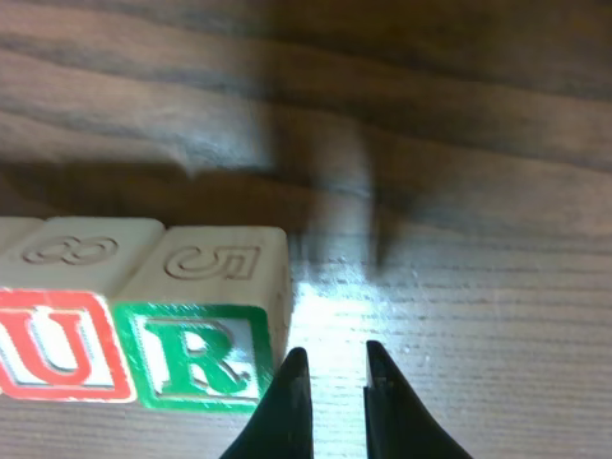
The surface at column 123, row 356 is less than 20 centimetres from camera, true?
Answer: Yes
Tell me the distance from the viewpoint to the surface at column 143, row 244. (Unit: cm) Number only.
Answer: 9.4
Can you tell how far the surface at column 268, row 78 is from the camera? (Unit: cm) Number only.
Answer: 8.6
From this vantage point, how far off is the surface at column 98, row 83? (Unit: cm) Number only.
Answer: 8.9
